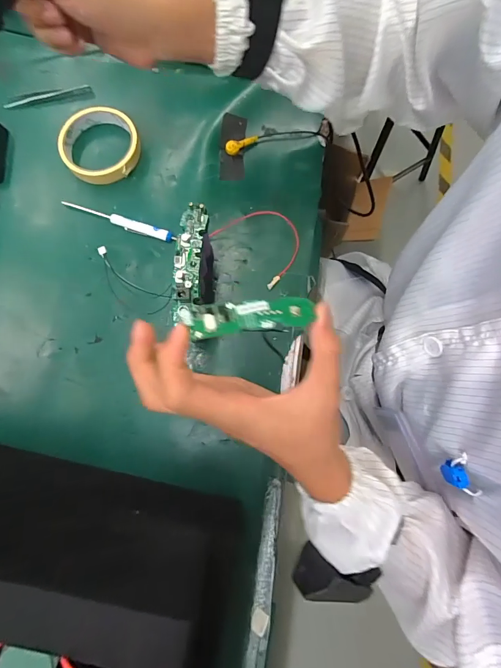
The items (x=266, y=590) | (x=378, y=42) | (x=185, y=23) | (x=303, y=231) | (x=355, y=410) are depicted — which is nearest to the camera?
(x=185, y=23)

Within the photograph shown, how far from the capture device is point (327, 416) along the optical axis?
8.71 inches

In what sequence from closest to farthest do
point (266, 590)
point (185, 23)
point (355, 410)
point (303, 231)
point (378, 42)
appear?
point (185, 23) → point (378, 42) → point (266, 590) → point (303, 231) → point (355, 410)

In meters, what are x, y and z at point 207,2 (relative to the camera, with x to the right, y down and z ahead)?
(-0.031, -0.240, 0.252)

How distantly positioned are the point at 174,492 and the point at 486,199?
343mm

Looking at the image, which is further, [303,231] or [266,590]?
[303,231]

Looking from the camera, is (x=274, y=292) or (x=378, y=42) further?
(x=274, y=292)

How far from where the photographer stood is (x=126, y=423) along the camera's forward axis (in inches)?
14.77

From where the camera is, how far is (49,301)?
395 mm

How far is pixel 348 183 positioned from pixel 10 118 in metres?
0.83

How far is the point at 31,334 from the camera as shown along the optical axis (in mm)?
389

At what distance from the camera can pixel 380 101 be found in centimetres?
32.8

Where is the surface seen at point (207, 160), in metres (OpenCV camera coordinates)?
(-0.050, -0.203, 0.417)

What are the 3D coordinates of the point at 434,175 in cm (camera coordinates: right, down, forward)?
(60.4, -52.1, 118.1)

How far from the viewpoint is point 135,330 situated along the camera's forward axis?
216mm

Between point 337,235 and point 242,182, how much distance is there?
0.56 m

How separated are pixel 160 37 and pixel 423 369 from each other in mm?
362

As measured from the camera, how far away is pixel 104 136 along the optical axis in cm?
43.3

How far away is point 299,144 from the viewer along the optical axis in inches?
16.98

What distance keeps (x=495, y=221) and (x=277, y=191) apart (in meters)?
0.23

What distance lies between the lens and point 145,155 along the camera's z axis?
42.2cm

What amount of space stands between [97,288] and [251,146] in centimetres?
24.5

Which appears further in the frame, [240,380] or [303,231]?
[303,231]
